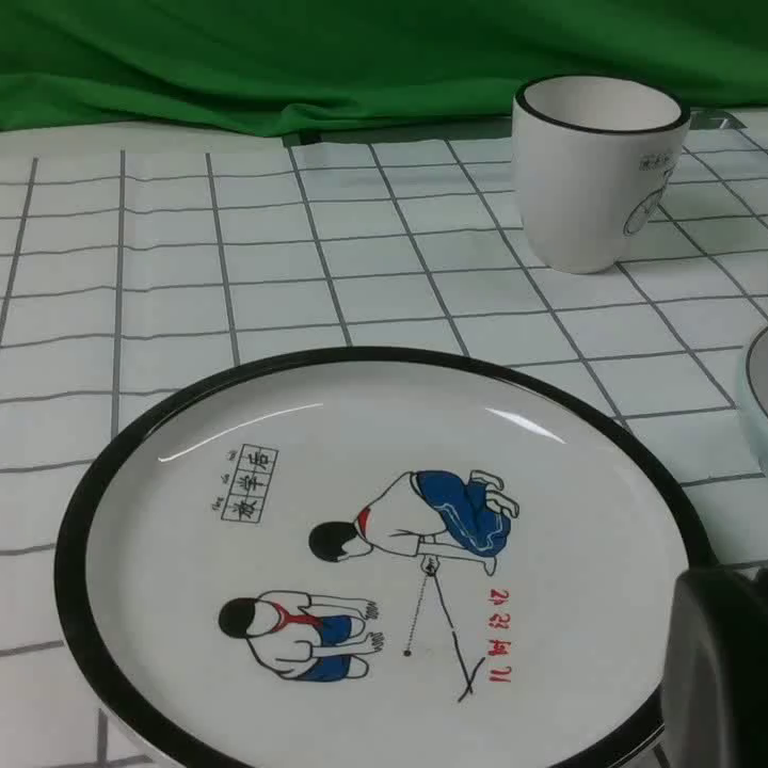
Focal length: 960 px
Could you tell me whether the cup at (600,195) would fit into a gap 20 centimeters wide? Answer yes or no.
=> Yes
